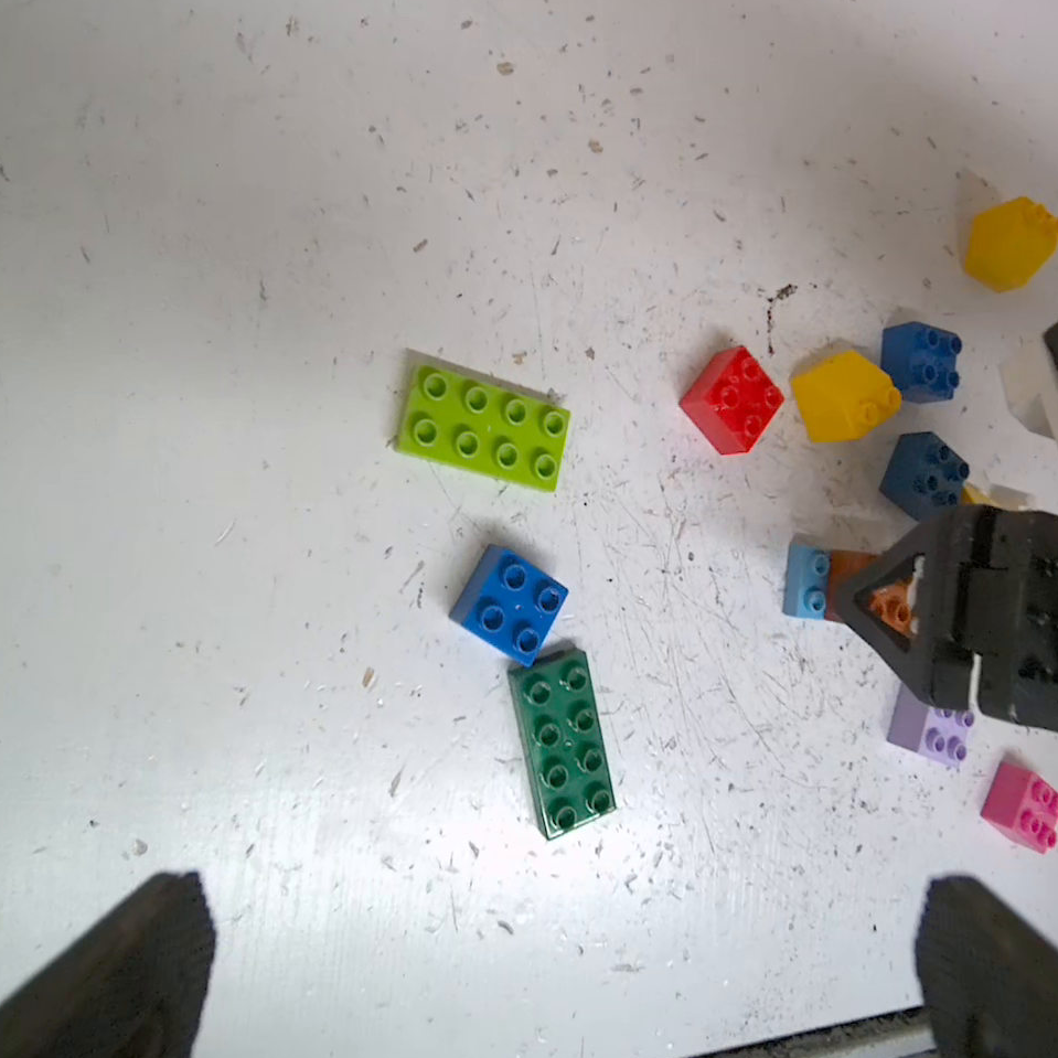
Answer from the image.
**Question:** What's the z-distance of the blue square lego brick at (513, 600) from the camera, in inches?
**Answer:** 10.8

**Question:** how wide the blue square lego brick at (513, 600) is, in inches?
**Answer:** 1.4

